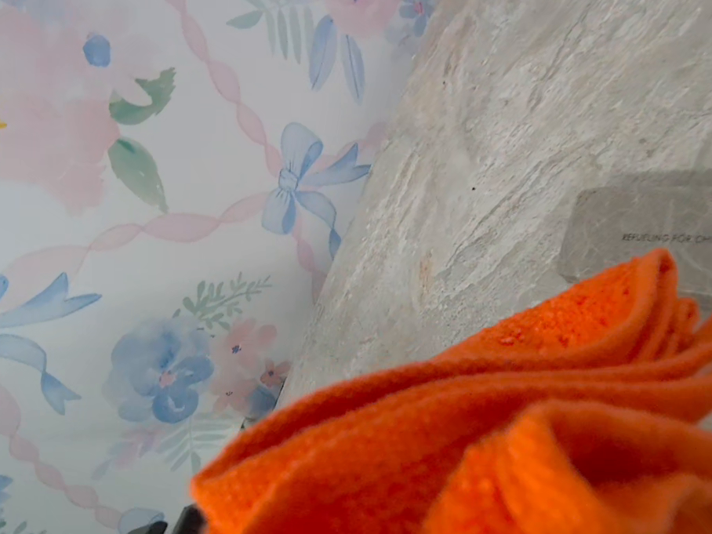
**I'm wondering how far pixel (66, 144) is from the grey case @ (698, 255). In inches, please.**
24.7 inches

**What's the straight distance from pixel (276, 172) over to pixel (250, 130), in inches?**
2.3 inches

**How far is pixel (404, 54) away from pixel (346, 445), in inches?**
31.3 inches

